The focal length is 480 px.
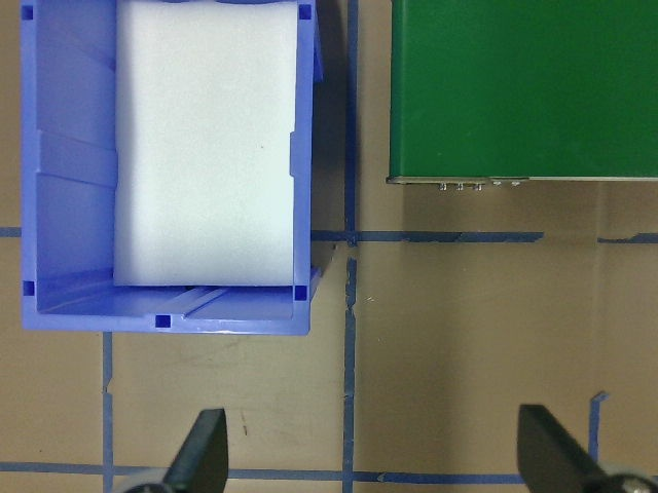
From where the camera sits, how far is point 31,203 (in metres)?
0.329

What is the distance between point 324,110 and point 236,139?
8.9cm

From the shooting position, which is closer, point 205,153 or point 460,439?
point 205,153

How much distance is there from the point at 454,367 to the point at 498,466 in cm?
10.7

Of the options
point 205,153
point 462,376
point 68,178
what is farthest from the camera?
point 462,376

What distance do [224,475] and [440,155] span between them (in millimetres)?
304

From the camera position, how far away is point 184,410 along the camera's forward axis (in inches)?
18.54

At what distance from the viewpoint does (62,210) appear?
356mm

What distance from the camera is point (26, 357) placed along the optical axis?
1.556ft

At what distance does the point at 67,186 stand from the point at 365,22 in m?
0.298

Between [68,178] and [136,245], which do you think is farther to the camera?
[136,245]

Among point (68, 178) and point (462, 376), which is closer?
point (68, 178)

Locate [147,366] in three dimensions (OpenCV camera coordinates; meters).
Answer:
(-0.183, 0.118, 0.470)

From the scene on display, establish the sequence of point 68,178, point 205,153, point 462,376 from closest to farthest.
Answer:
point 68,178 < point 205,153 < point 462,376

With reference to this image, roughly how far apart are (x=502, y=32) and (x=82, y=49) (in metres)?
0.333

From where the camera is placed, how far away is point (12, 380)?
47.6cm

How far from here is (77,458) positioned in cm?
47.7

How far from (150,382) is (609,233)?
18.31 inches

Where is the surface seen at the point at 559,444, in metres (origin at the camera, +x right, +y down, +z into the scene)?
(0.056, 0.049, 0.117)

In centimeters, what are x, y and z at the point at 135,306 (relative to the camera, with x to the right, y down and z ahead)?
(-15.1, 4.6, 36.3)

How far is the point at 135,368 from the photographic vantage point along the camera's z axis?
1.544 feet

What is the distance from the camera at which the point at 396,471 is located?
0.466 metres

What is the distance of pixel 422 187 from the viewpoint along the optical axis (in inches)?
17.79
